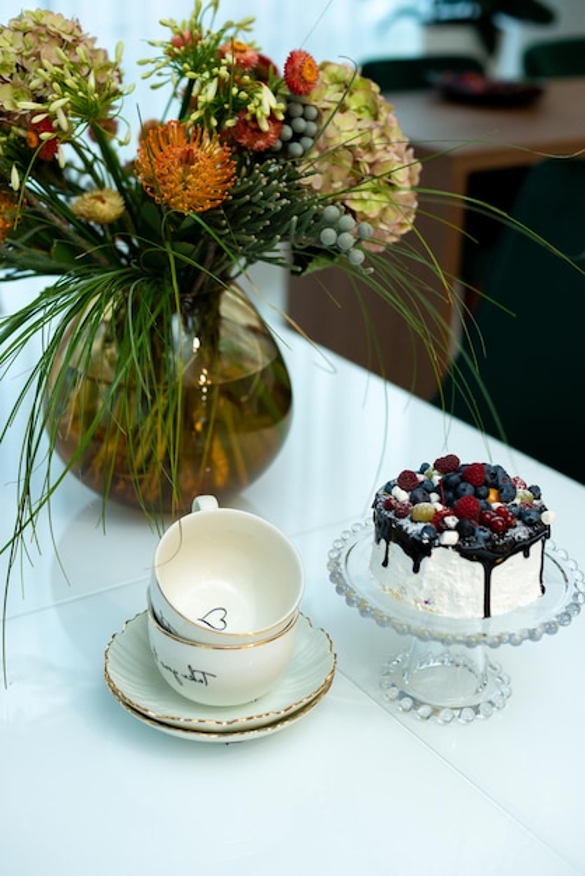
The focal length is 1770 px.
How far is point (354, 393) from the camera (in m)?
1.818
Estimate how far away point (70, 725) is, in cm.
123.2
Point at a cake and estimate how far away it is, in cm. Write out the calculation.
Position in the image: (459, 539)
Opposite edges: (374, 526), (543, 550)
Apparent size = sqrt((543 - 374)^2 + (550 - 526)^2) = 171 px
Actual size ≈ 11.9 cm
Depth = focal length * actual size / apparent size = 1770 * 11.9 / 171 = 123.2 cm
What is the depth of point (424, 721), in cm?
124.7
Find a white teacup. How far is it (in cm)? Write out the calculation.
Position in the image: (224, 577)
Opposite edges: (154, 564), (302, 591)
Apparent size = sqrt((302 - 154)^2 + (591 - 564)^2) = 150 px
Actual size ≈ 10.7 cm
Depth = focal length * actual size / apparent size = 1770 * 10.7 / 150 = 126.3 cm
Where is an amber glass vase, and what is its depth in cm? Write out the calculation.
Position in the image: (175, 407)
Opposite edges: (58, 452), (284, 363)
Apparent size = sqrt((284 - 58)^2 + (452 - 363)^2) = 243 px
Actual size ≈ 19.8 cm
Depth = focal length * actual size / apparent size = 1770 * 19.8 / 243 = 144.2 cm
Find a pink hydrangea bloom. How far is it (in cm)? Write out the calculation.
Position in the image: (364, 154)
Opposite edges: (329, 62), (395, 239)
Apparent size = sqrt((395 - 329)^2 + (239 - 62)^2) = 189 px
Actual size ≈ 14.6 cm
Depth = focal length * actual size / apparent size = 1770 * 14.6 / 189 = 136.7 cm
